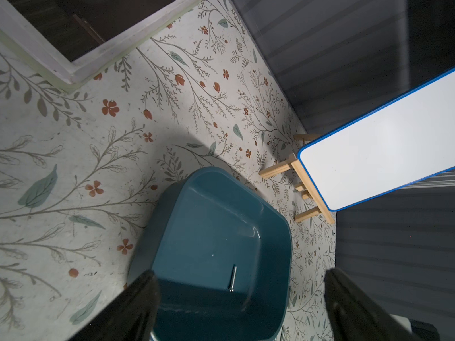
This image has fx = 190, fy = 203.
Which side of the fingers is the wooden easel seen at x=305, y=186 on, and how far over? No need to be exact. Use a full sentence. The arm's lateral step to align the jaws with the wooden easel seen at x=305, y=186 is 5 in right.
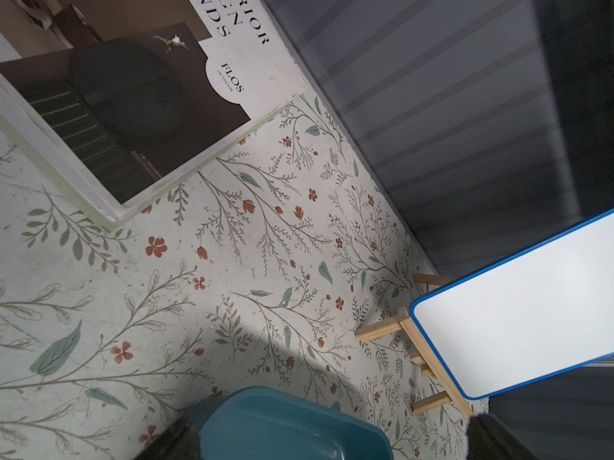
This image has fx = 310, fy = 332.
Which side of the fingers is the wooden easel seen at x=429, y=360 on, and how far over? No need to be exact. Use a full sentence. The arm's lateral step to align the jaws with the wooden easel seen at x=429, y=360 is 5 in right.
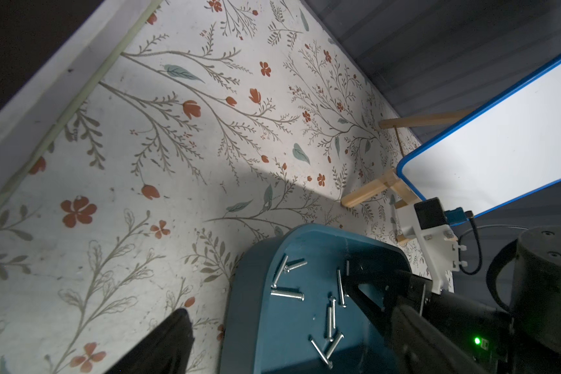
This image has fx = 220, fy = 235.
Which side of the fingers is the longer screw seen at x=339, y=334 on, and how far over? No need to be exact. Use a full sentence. The arm's lateral step to align the jaws with the longer screw seen at x=339, y=334 is 2 in right.
